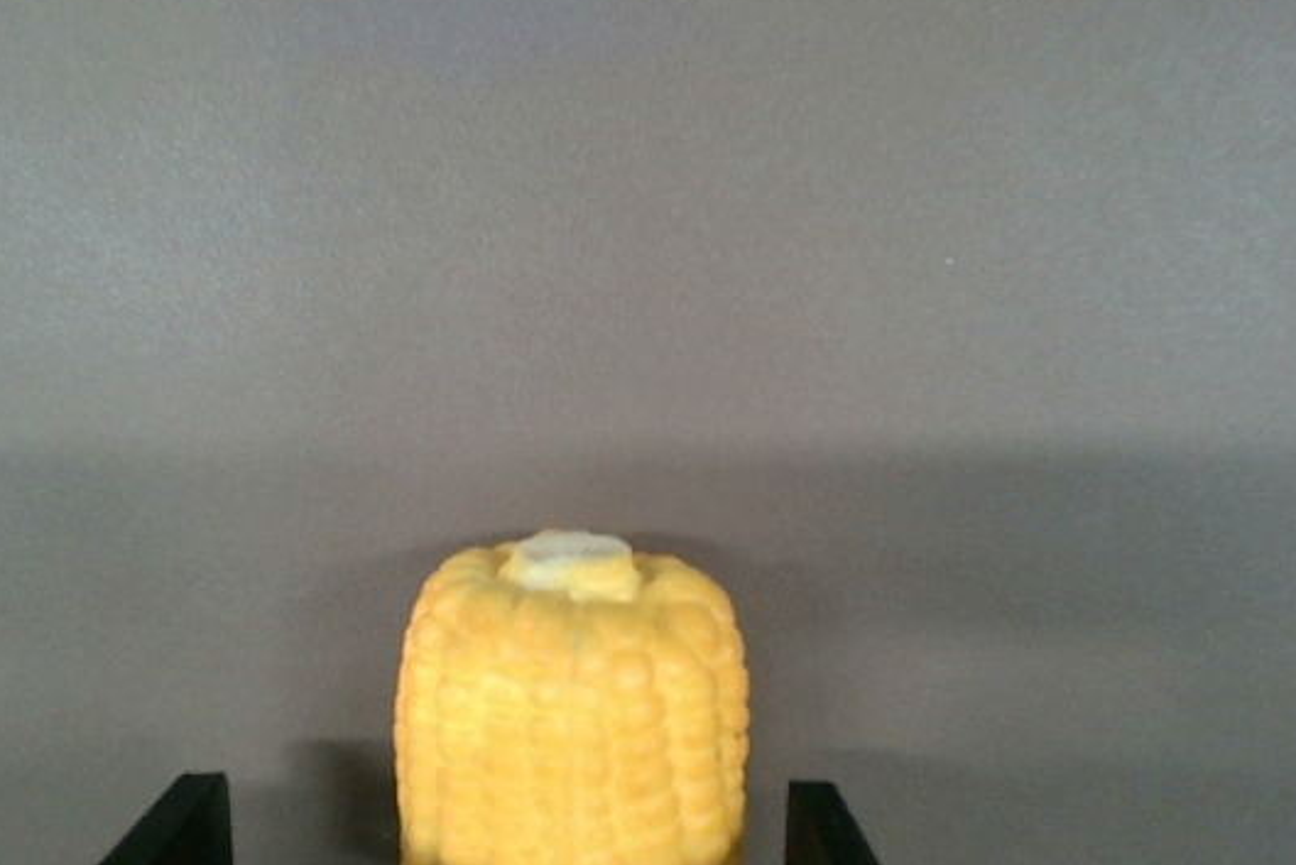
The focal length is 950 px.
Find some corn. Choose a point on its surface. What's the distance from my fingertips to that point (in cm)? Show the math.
Where the fingertips would meet: pixel (516, 802), depth ≈ 16.4 cm
Corn: pixel (569, 709), depth ≈ 12.2 cm
Forward = object depth − fingertip depth = 12.2 − 16.4 = -4.2 cm
Right of the fingertips ≈ 1.0 cm
Down from the fingertips ≈ -2.7 cm
Distance = √(forward² + right² + down²) = √((-4.2)² + 1.0² + (-2.7)²) = 5.1 cm
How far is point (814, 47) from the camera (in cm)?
15.0
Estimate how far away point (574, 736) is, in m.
0.121
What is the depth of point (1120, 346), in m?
0.153
